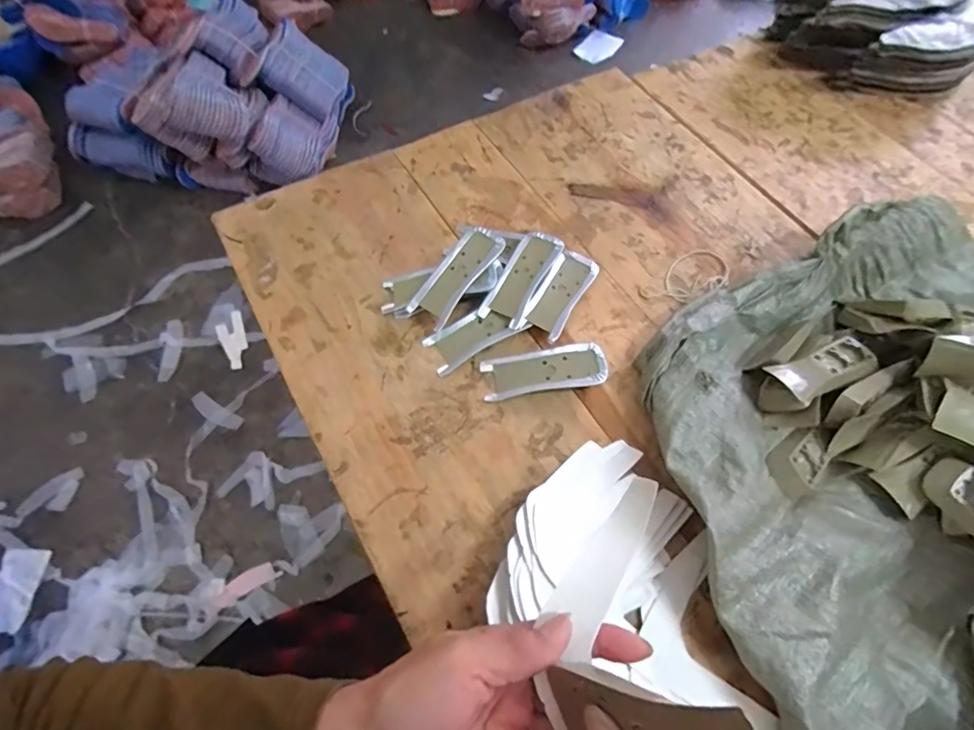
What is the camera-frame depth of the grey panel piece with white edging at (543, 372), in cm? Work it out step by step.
Opposite edges: (480, 372), (602, 353)
Physical size parallel to the image plane ~ 12.1 cm
Size in pixels = sqrt((602 - 480)**2 + (372 - 353)**2) = 123 px
Focal length ~ 500 px
Distance from the camera = focal length * physical size / size in pixels = 500 * 12.1 / 123 = 49.2 cm
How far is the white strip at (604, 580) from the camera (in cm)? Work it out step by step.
Opposite edges: (637, 476), (560, 659)
Physical size parallel to the image plane ~ 11.0 cm
Size in pixels = sqrt((637 - 560)**2 + (659 - 476)**2) = 199 px
Distance from the camera = focal length * physical size / size in pixels = 500 * 11.0 / 199 = 27.6 cm
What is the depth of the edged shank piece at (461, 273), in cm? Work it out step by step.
Opposite edges: (477, 227), (409, 314)
Physical size parallel to the image plane ~ 11.3 cm
Size in pixels = sqrt((477 - 409)**2 + (314 - 227)**2) = 110 px
Distance from the camera = focal length * physical size / size in pixels = 500 * 11.3 / 110 = 51.4 cm
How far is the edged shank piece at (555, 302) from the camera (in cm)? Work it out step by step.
Opposite edges: (583, 255), (538, 327)
Physical size parallel to the image plane ~ 8.8 cm
Size in pixels = sqrt((583 - 538)**2 + (327 - 255)**2) = 85 px
Distance from the camera = focal length * physical size / size in pixels = 500 * 8.8 / 85 = 51.8 cm
